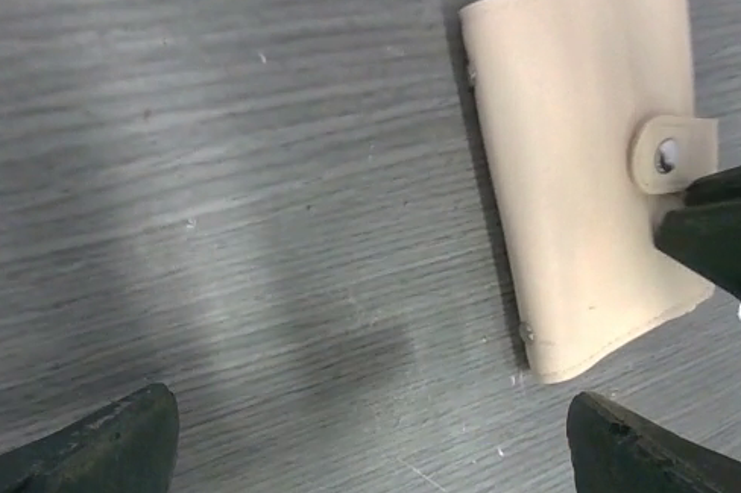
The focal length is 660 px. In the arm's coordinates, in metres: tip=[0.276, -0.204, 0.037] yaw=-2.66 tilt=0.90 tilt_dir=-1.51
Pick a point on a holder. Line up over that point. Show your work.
Holder: pixel (579, 172)
Spot straight below the gripper: (328, 389)
Offset right in the picture ≈ 0.065 m
Offset up in the picture ≈ 0.057 m
Picture right, in the arm's axes = (cos(yaw), sin(yaw)) = (cos(-2.66), sin(-2.66)) = (-0.886, -0.463)
Picture up, in the arm's axes = (-sin(yaw), cos(yaw)) = (0.463, -0.886)
Move = offset right × picture right + offset up × picture up = 0.065 × (-0.886, -0.463) + 0.057 × (0.463, -0.886) = (-0.031, -0.081) m
Target = tip + move = (0.276, -0.204) + (-0.031, -0.081) = (0.245, -0.285) m
Distance to move = √((-0.031)² + (-0.081)²) = 0.087 m
Already lined up (within 0.02 m)? 0.087 ≥ 0.02, so no
